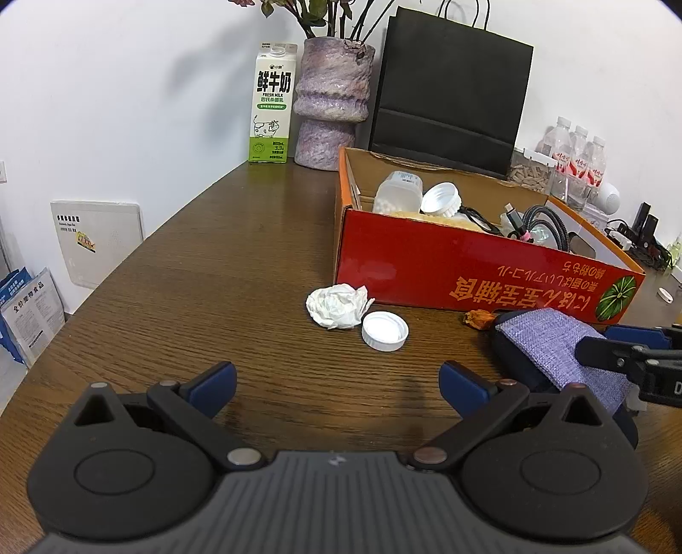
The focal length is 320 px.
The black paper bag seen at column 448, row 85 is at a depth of 44cm.
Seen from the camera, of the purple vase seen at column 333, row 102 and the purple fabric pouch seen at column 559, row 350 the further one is the purple vase.
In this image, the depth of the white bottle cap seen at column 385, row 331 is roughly 20cm.
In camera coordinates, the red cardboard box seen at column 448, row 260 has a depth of 21cm.
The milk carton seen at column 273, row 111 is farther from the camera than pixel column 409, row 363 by 31cm.
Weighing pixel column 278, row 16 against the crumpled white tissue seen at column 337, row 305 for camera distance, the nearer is the crumpled white tissue seen at column 337, row 305.
